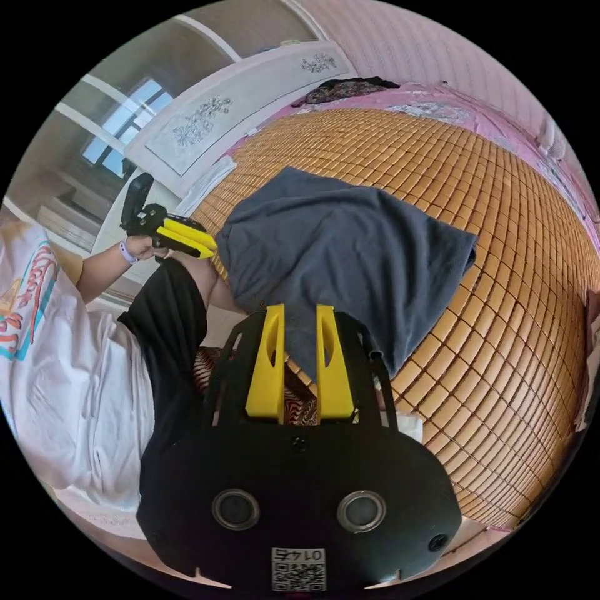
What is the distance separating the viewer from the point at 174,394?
23.4 centimetres

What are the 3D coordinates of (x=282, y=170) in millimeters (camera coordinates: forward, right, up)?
(386, -48, 365)

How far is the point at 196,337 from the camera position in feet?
1.223

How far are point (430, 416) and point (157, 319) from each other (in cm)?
48.5

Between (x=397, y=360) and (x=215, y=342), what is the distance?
3.763ft

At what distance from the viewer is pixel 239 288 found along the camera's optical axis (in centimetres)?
31.9

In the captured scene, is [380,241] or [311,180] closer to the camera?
[380,241]

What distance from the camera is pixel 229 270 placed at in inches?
13.74

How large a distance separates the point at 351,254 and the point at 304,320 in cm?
11.5

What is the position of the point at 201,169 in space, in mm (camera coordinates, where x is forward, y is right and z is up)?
(743, -586, 810)

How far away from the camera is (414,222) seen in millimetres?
203

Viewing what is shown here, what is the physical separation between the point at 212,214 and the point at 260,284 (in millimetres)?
404

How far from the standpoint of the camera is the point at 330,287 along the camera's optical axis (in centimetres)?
23.3

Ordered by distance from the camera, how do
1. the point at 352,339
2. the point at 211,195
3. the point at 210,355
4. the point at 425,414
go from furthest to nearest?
the point at 211,195, the point at 210,355, the point at 425,414, the point at 352,339

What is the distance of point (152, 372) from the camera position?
222 millimetres

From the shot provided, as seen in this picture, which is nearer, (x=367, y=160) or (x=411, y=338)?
(x=411, y=338)

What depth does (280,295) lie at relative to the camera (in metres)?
0.262

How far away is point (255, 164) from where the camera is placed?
0.494m

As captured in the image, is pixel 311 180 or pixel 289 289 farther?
pixel 311 180

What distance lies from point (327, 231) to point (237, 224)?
0.801ft

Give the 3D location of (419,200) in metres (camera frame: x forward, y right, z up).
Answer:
(0.221, 0.200, 0.177)

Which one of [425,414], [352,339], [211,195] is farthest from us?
[211,195]

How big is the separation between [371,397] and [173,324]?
397 mm
